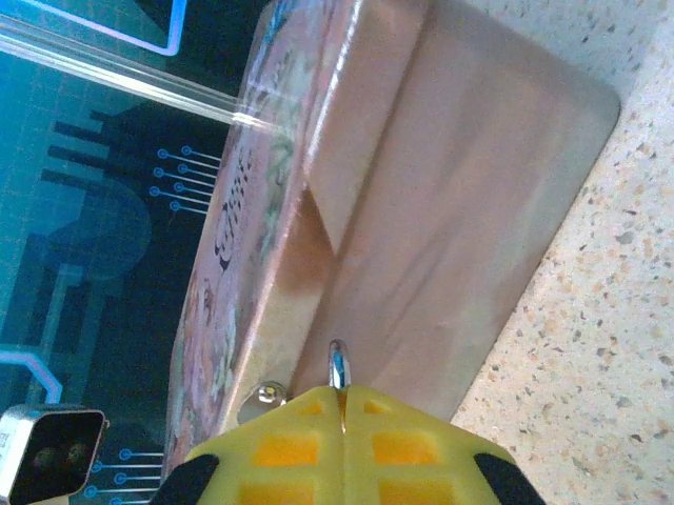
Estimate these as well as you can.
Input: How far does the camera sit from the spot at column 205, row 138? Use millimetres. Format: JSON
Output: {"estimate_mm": 801}
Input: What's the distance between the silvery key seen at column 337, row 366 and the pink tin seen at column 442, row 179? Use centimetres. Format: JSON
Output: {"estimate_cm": 5.4}
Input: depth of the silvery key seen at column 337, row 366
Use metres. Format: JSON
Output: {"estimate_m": 0.096}
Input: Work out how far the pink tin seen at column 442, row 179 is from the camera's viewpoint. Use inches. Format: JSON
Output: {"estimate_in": 4.2}
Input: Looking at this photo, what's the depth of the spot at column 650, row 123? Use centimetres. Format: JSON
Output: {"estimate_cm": 11.1}
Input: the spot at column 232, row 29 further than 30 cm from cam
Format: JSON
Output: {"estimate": true}
